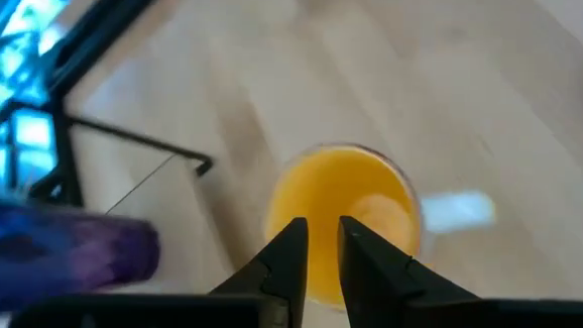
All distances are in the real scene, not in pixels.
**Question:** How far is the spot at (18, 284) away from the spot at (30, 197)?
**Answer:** The straight-line distance between the spot at (18, 284) and the spot at (30, 197) is 30.3 cm.

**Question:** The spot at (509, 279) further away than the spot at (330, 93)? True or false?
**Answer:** False.

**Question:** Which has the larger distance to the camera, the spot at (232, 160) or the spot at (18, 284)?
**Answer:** Seen from the camera, of the spot at (232, 160) and the spot at (18, 284) the further one is the spot at (232, 160).

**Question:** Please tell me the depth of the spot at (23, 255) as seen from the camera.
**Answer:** The spot at (23, 255) has a depth from the camera of 21.3 cm.

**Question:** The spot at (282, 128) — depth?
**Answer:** Measured from the camera, the spot at (282, 128) is 32.1 cm away.

